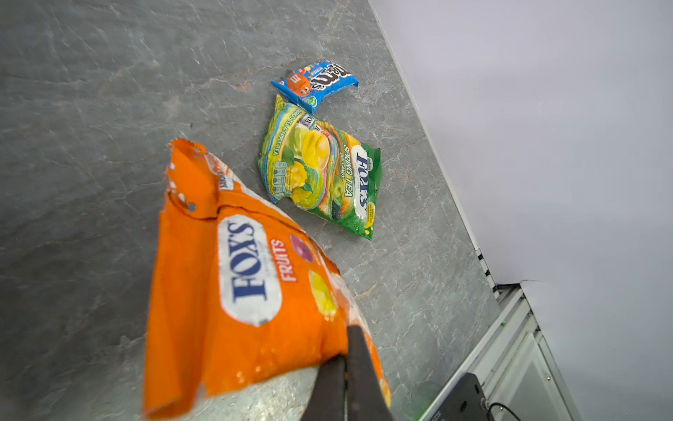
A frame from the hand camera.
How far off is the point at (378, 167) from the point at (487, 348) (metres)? Best guess: 0.306 metres.
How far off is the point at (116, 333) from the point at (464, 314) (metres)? Best guess: 0.398 metres.
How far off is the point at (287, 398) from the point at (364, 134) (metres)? Best guess: 0.312 metres.
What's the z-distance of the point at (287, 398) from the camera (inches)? Roughly 8.1 inches from the viewpoint.
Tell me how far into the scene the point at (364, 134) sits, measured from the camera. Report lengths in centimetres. About 35.8 centimetres from the camera.
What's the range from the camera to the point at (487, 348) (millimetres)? 359 millimetres, roughly.
